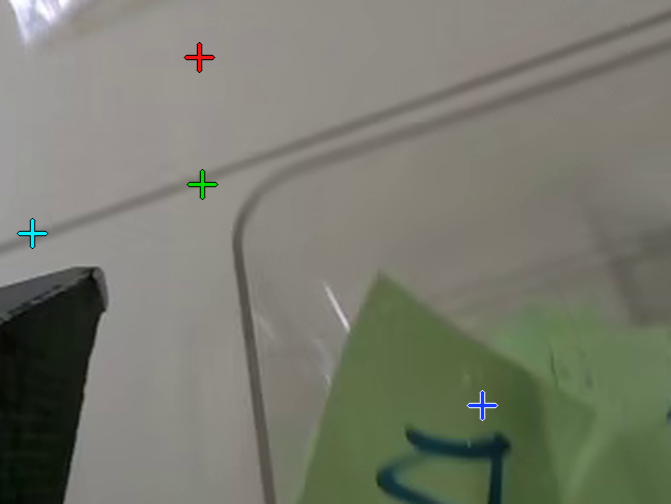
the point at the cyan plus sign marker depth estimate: 262 mm
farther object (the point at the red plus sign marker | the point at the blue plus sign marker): The point at the red plus sign marker
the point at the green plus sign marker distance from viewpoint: 248 mm
